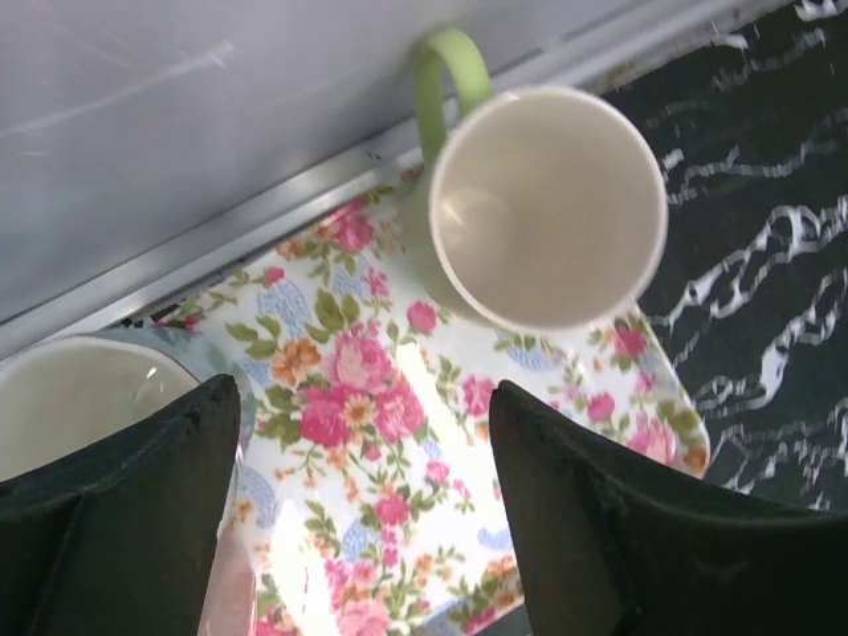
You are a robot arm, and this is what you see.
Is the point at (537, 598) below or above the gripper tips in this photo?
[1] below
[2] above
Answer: 1
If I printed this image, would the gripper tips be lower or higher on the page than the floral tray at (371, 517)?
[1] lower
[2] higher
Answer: 2
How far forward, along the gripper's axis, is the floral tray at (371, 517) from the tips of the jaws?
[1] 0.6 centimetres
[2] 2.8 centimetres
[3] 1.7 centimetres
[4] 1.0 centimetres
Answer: 2
